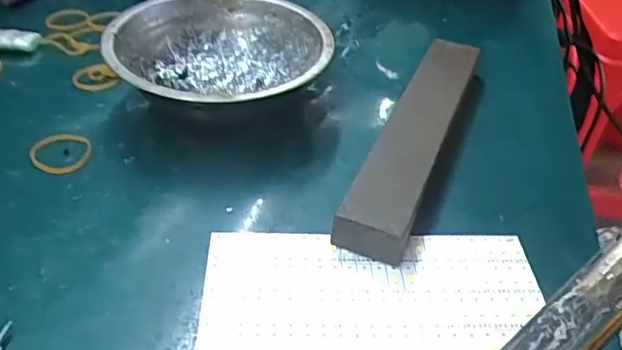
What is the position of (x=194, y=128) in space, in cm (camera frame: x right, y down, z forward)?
(-6.4, -2.6, 31.8)

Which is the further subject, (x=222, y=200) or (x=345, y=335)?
(x=222, y=200)

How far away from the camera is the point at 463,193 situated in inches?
11.72

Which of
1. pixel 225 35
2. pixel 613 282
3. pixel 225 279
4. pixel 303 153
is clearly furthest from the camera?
pixel 225 35

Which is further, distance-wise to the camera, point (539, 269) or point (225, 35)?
point (225, 35)

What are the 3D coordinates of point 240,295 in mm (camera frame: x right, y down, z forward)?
(-29, 49, 239)

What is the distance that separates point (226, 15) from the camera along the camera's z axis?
0.38 meters

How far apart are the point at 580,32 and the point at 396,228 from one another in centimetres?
44.0

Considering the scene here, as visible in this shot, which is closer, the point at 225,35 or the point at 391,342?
the point at 391,342

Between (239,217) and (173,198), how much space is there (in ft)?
0.12

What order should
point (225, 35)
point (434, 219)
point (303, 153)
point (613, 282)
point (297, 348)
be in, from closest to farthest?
point (613, 282) < point (297, 348) < point (434, 219) < point (303, 153) < point (225, 35)

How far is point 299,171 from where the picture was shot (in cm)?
30.5

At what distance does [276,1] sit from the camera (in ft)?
1.24

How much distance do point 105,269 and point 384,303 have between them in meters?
0.12

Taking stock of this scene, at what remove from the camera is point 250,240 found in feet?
0.86

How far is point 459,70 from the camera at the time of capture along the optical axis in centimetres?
35.2

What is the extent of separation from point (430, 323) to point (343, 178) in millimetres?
96

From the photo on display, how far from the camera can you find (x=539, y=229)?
281 mm

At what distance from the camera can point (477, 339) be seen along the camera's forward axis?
9.00 inches

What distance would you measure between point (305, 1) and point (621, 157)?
139.9 cm

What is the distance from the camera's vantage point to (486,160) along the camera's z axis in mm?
324

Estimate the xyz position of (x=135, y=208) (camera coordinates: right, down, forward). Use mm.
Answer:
(-84, 16, 276)
